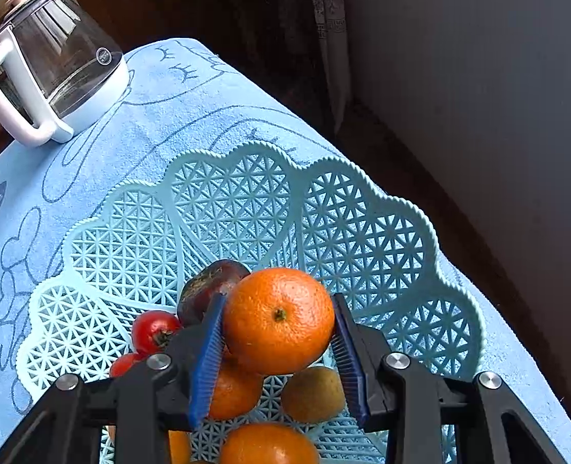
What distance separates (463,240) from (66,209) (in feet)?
3.03

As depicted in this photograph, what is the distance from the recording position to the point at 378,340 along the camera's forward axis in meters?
0.09

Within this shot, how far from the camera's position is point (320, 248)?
15.2 centimetres

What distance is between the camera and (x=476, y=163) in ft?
2.13

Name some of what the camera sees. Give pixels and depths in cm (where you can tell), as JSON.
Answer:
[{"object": "dark purple fruit", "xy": [207, 285]}, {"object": "light blue lattice fruit basket", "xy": [361, 226], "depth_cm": 13.5}, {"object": "grey wall", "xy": [535, 119], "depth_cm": 40.6}]

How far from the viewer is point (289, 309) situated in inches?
3.83

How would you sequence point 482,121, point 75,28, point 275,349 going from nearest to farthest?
point 275,349, point 75,28, point 482,121

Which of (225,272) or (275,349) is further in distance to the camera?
(225,272)

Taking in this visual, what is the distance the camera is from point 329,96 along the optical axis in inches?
40.71

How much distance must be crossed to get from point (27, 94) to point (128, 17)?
1546mm

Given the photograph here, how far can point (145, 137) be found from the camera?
26.2cm

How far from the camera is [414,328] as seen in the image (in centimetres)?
11.5

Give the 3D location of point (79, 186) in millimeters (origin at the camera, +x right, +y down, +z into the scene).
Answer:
(-198, -42, 252)

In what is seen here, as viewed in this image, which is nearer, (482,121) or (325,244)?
(325,244)

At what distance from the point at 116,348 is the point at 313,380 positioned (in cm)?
11.7

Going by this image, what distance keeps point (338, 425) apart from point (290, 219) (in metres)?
0.10

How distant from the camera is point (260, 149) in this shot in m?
0.15

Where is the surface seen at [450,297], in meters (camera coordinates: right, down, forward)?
(0.059, 0.024, 0.099)
